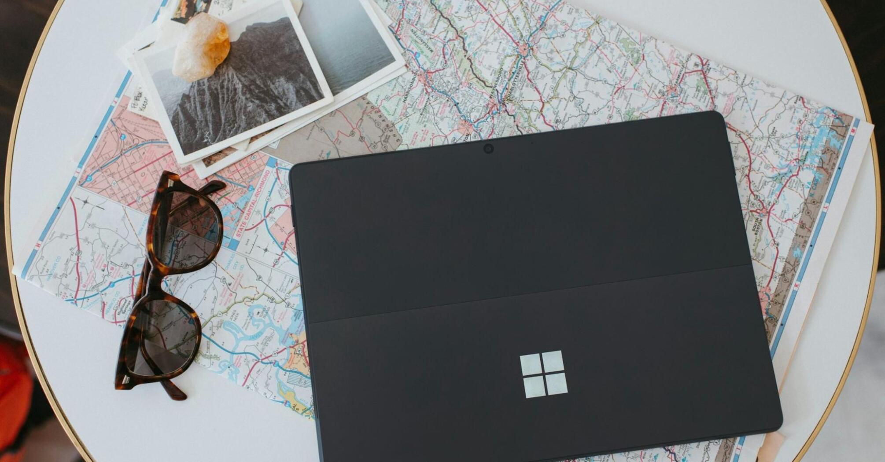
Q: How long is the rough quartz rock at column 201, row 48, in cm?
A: Around 4.6 centimetres.
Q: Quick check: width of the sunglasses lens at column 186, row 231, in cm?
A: Around 5.0 centimetres.
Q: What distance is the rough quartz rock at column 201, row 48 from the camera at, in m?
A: Around 0.439 metres.
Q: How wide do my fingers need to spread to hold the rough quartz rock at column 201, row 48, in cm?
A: Around 3.1 centimetres.
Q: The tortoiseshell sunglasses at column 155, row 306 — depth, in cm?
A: Around 43.3 centimetres.
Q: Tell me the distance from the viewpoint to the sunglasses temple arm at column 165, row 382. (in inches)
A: Around 16.9 inches.
